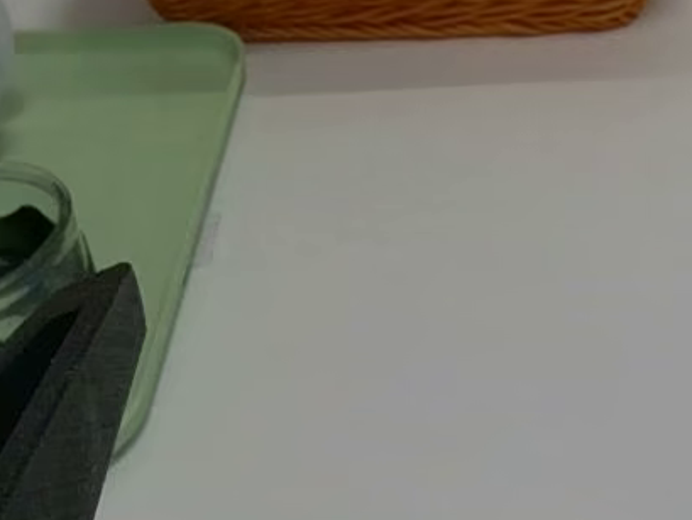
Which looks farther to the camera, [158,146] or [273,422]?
[158,146]

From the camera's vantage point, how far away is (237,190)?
44.2 centimetres

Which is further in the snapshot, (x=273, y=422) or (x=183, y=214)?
(x=183, y=214)

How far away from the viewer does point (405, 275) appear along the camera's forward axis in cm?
39.0

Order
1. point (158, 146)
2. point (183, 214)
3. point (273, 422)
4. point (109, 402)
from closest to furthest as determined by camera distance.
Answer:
point (109, 402) → point (273, 422) → point (183, 214) → point (158, 146)

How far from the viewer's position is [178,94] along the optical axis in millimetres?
498

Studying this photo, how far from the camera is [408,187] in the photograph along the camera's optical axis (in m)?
0.430

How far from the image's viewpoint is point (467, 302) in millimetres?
376

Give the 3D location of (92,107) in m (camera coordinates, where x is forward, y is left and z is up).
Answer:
(0.495, 0.108, 0.065)

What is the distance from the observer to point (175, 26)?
52.0cm

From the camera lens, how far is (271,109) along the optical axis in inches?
19.08

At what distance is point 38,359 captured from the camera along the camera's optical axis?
0.342 feet

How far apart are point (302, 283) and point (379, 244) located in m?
0.033

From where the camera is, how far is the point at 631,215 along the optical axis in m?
0.401

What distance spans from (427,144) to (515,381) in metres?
0.138

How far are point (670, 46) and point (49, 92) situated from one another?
10.90 inches

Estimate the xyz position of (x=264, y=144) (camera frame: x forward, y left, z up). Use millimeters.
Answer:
(464, 32, 47)

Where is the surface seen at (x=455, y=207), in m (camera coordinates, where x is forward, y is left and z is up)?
(0.417, -0.043, 0.020)

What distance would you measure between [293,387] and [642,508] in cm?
11.8

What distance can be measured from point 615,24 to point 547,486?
264 mm

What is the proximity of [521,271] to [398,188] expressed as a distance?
6.9 cm

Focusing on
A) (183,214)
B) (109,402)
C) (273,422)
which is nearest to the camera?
(109,402)
